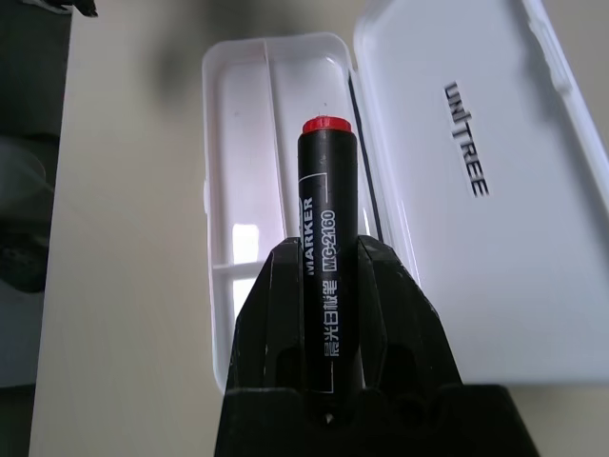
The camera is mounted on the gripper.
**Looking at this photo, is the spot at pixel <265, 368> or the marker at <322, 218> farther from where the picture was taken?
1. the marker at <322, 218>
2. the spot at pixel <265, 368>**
1.

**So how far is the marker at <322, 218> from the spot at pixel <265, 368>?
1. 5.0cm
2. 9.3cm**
1.

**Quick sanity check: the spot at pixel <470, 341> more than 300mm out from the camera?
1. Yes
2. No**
2.

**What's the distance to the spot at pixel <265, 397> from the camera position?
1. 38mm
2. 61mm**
2.

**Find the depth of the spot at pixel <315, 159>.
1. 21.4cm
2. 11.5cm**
2.

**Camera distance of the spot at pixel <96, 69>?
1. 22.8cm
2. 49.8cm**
1.

